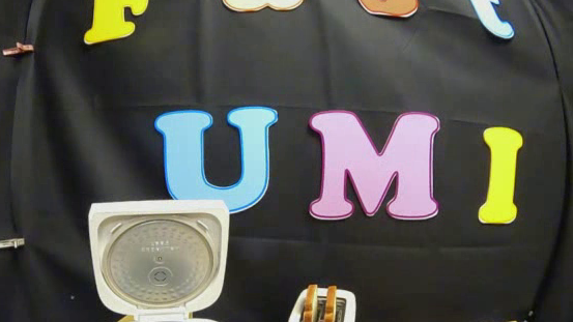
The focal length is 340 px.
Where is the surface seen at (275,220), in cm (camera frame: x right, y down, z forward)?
(-2.6, 17.1, 84.8)

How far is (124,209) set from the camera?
1.553ft

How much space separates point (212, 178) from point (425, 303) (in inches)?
28.84

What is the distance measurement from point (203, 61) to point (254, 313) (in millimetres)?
801

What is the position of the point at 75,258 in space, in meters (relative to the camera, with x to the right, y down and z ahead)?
(-0.628, 0.341, 0.816)

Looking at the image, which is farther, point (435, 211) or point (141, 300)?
point (435, 211)

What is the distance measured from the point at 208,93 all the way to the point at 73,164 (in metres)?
0.466

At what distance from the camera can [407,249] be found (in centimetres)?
83.0

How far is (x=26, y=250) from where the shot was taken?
30.07 inches

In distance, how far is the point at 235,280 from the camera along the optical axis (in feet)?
2.763

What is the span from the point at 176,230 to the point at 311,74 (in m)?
0.576

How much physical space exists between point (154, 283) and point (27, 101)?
80.4cm

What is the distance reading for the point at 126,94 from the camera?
84.5cm

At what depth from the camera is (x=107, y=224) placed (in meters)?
0.461

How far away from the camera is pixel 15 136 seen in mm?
782

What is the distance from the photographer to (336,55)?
858 millimetres

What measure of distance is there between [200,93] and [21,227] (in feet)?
2.421

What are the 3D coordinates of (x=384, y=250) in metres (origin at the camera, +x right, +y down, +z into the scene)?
(0.276, 0.251, 0.833)

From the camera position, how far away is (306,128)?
2.802 ft

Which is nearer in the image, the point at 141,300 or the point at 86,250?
the point at 141,300
